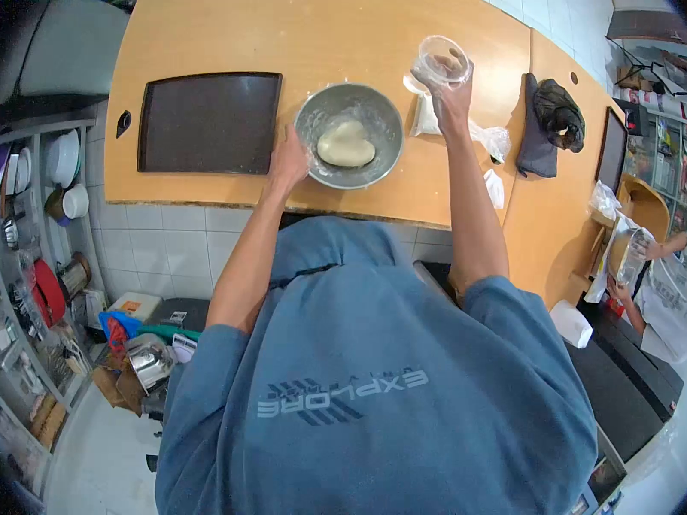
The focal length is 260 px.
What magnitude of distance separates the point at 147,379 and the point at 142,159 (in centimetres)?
91.4

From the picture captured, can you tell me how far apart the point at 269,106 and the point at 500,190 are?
612 millimetres

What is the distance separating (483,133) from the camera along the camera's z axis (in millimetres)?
516

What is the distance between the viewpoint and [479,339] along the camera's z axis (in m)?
0.23

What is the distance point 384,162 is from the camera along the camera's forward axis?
1.777ft

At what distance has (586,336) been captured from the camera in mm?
700

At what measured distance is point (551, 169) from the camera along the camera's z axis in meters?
0.58

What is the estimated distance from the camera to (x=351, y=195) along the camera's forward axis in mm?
611

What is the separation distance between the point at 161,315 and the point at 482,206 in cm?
162.0

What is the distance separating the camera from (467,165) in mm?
348

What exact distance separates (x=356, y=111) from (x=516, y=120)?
0.45m

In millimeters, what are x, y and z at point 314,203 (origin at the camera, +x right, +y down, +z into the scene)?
(-68, -128, 613)

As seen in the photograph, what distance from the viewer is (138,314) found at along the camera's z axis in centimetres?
115.2

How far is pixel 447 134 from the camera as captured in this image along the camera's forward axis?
0.37 meters

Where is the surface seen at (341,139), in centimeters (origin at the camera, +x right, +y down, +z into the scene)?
(-0.6, -24.8, 52.0)

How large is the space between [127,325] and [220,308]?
48.50 inches

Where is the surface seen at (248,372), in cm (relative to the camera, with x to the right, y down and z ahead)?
(-9.6, 11.5, 23.4)

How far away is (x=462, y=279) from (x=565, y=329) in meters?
0.89
